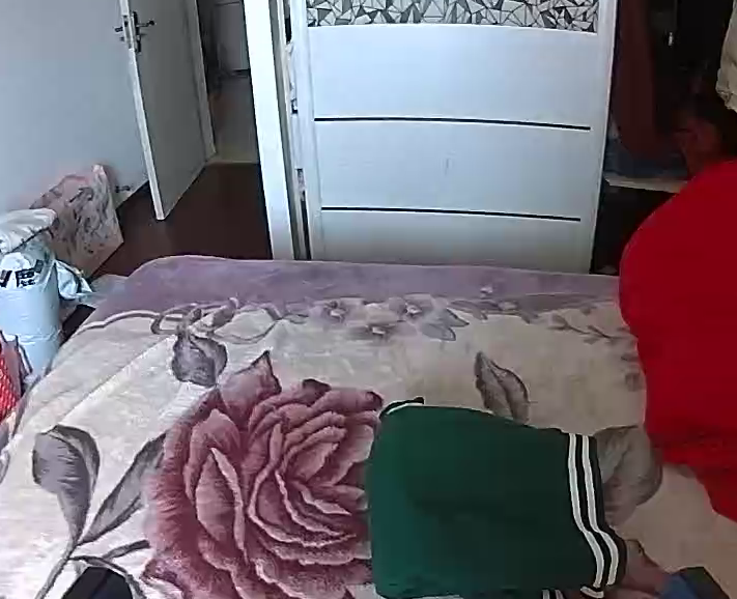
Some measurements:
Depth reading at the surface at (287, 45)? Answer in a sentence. The surface at (287, 45) has a depth from the camera of 1.74 metres.
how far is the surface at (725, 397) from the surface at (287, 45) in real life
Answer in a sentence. The estimated distance from the surface at (725, 397) to the surface at (287, 45) is 1.49 metres.
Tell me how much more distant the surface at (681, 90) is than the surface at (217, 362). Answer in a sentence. The surface at (681, 90) is more remote from the camera than the surface at (217, 362) by 0.58 metres.
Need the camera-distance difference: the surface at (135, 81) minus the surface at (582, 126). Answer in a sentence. Depth-wise, the surface at (135, 81) exceeds the surface at (582, 126) by 1.06 metres.
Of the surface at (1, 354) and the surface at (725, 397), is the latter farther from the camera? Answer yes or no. no
